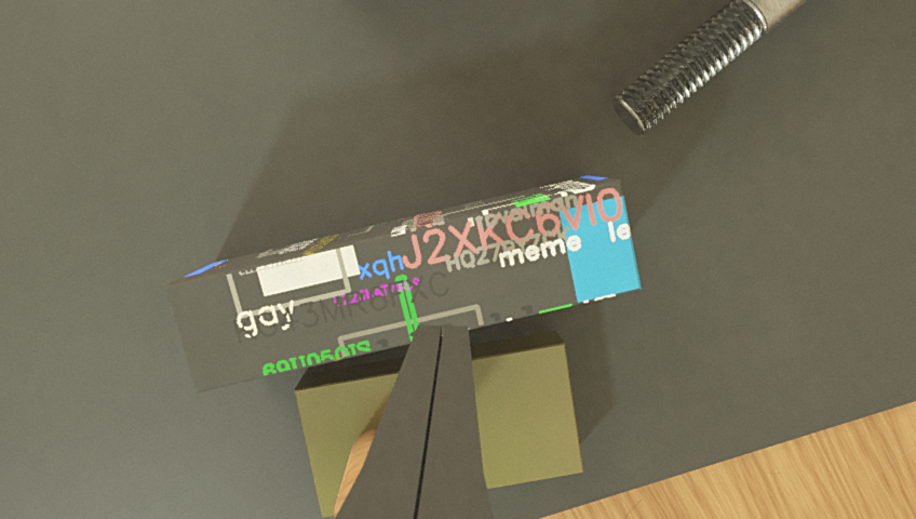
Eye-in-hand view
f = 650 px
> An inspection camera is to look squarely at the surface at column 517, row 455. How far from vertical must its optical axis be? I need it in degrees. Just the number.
0
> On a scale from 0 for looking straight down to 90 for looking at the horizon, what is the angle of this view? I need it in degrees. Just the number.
9
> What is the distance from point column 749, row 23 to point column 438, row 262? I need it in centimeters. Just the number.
12.4
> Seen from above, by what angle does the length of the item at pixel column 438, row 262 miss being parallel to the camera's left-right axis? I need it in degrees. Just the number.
13
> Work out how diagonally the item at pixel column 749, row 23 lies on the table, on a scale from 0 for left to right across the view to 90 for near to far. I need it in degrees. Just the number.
40
